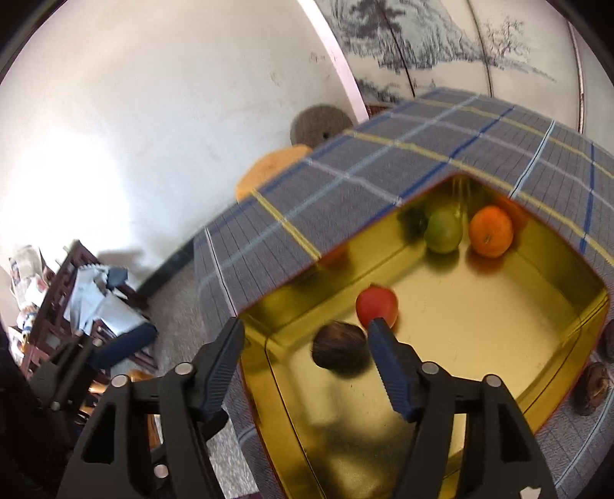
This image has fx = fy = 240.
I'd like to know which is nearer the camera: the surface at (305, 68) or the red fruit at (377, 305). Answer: red fruit at (377, 305)
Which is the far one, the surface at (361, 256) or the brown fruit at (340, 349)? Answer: surface at (361, 256)
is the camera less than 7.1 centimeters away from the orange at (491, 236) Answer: no
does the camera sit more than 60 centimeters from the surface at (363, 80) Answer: yes
